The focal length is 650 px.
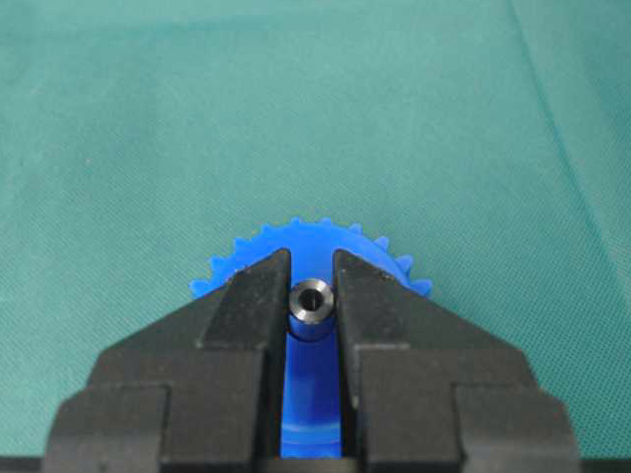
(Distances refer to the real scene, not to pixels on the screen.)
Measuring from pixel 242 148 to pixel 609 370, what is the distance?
151 mm

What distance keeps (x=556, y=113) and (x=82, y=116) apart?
18.9 centimetres

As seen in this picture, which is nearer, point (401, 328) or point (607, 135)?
point (401, 328)

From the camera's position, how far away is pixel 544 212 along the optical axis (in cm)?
23.6

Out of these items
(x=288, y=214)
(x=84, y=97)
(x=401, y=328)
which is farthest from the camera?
(x=84, y=97)

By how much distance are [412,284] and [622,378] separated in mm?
78

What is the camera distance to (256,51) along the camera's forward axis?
0.276m

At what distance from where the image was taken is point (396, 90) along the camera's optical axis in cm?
26.5

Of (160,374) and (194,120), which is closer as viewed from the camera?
(160,374)

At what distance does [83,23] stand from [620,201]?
23.3 cm

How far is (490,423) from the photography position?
7.9 cm

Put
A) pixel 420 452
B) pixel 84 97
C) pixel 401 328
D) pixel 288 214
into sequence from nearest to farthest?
pixel 420 452
pixel 401 328
pixel 288 214
pixel 84 97

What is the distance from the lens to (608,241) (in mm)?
230

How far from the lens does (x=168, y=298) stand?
22.1 cm

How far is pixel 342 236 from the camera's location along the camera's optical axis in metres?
0.183

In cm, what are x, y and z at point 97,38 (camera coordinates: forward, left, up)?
(28.0, 9.4, 8.6)

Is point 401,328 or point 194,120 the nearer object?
point 401,328

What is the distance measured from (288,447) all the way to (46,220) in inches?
5.23

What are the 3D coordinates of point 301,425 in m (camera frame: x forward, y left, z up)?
(0.157, 0.003, -0.046)

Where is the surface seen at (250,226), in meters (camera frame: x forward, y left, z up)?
(0.235, 0.023, 0.004)

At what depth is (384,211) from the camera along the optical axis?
237 mm

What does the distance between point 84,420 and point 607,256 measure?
19.8cm

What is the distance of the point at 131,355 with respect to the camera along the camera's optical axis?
0.090 meters
